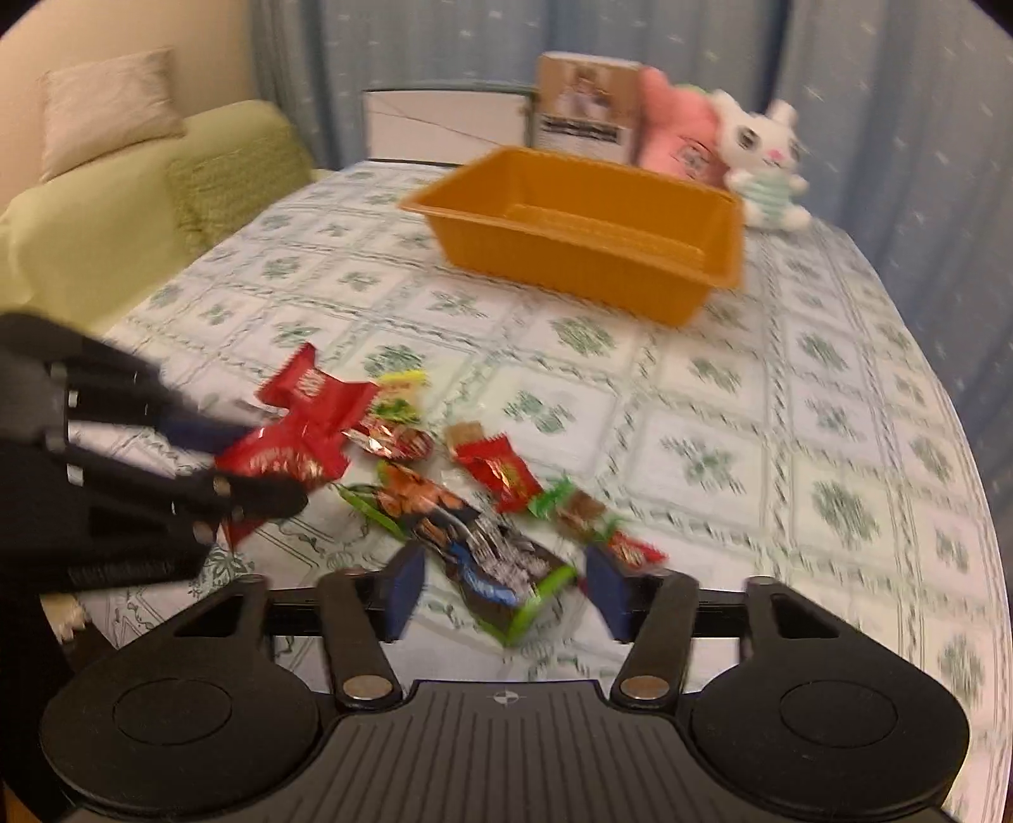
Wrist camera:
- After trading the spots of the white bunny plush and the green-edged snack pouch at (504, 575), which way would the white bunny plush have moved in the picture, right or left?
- Left
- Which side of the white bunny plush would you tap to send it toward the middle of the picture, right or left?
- Right
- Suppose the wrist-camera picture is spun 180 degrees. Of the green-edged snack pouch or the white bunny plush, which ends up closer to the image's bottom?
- The white bunny plush
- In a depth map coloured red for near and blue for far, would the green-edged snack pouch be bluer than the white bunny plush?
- No
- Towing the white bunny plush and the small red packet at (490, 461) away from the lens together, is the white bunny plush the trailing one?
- No
